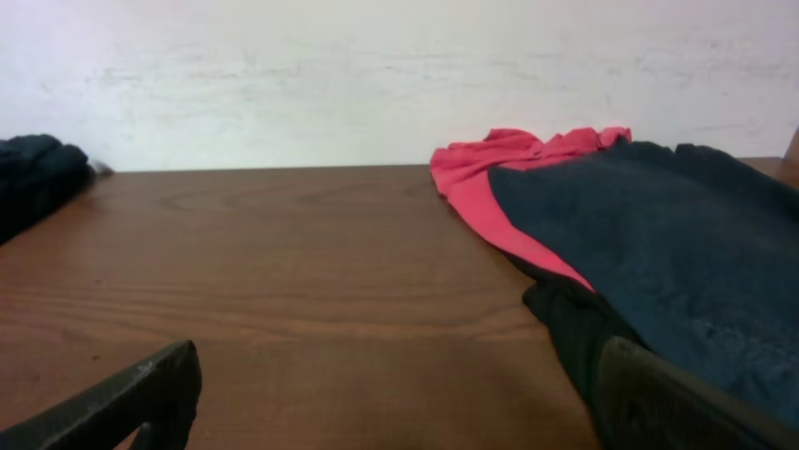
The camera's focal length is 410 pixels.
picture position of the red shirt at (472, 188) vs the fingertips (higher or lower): higher
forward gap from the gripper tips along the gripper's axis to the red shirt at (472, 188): 40.1 centimeters
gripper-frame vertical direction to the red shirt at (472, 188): down
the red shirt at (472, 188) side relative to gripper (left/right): right
